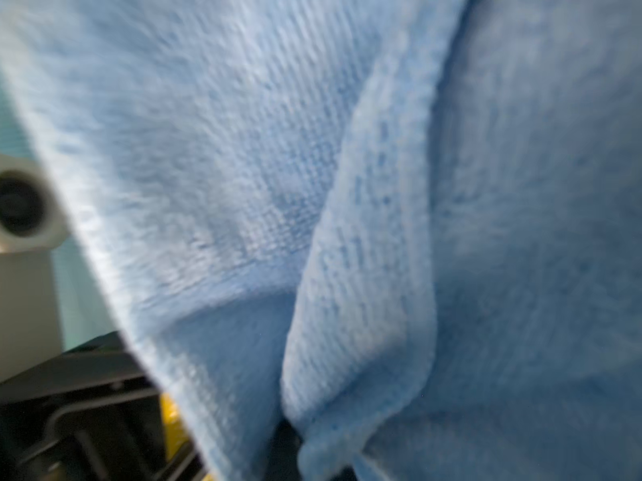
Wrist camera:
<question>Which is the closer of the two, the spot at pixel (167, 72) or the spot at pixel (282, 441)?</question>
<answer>the spot at pixel (167, 72)</answer>
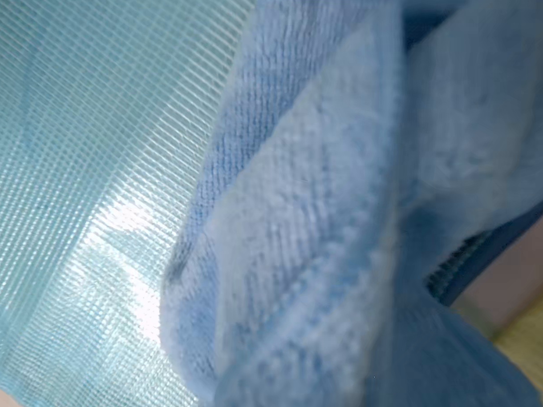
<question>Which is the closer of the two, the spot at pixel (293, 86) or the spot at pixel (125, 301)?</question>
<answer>the spot at pixel (293, 86)</answer>
